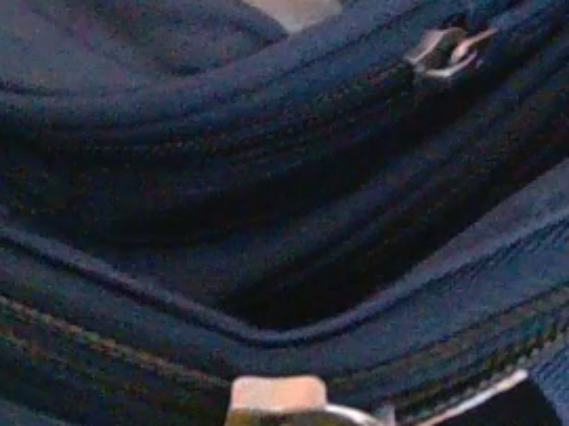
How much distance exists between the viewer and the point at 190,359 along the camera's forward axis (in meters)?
0.079

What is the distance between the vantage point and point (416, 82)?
4.69 inches

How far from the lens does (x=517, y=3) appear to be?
0.128 meters

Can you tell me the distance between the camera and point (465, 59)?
12.1 cm

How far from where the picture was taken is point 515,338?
7.6 cm

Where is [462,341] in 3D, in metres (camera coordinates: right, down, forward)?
(0.016, 0.012, 0.074)

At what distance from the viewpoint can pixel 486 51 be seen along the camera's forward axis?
0.123 meters

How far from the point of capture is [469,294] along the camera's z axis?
0.077m

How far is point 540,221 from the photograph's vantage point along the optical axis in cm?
7.8

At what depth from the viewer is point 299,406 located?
0.069m
